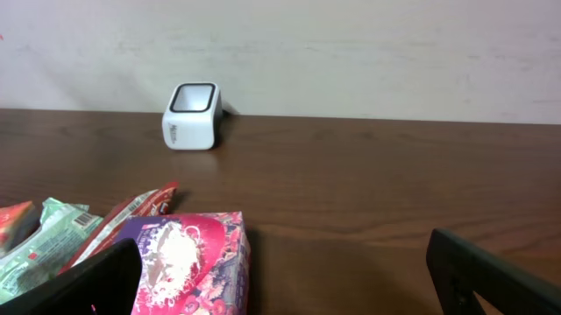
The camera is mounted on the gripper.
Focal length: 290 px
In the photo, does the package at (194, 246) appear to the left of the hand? Yes
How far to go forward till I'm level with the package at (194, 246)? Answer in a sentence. The fingertips would draw even with the package at (194, 246) after a forward move of 0.11 metres.
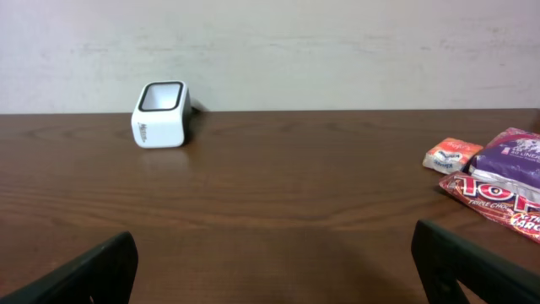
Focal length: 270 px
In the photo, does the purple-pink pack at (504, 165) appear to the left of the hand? No
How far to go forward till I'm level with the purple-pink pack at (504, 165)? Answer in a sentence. The fingertips would draw even with the purple-pink pack at (504, 165) after a forward move of 0.22 metres.
